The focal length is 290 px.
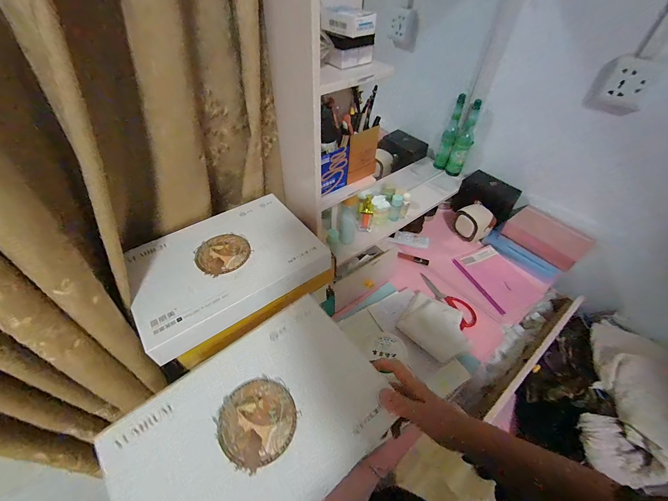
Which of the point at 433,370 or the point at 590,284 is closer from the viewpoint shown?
the point at 433,370

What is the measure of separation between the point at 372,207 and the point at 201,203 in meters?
0.420

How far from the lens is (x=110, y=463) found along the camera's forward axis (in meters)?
0.300

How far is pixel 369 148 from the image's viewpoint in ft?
1.869

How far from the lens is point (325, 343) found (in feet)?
1.309

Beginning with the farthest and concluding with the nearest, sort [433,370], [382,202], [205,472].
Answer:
[382,202], [433,370], [205,472]

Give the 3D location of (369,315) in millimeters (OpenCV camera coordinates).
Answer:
(88, 160, 723)

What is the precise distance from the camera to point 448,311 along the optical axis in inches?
28.27

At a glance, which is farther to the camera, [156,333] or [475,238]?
[475,238]

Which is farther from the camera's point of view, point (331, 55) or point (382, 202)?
point (382, 202)

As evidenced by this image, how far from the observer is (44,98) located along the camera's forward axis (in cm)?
28.2

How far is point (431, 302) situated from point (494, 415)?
0.361 m

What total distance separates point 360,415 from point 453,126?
35.72 inches

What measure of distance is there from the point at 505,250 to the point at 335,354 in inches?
27.52

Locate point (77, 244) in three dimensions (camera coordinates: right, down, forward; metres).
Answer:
(-0.287, -0.007, 0.330)

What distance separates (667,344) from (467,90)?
2.826ft

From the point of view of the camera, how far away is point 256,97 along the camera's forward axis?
43.7cm

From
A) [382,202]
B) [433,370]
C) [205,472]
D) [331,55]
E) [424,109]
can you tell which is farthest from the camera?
[424,109]

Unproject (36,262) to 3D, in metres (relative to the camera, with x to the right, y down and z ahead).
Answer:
(-0.284, 0.011, 0.281)

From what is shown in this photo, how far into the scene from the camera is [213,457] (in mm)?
312

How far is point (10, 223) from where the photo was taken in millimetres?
259

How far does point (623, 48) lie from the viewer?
0.621m

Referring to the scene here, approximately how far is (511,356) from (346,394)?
63.1 centimetres
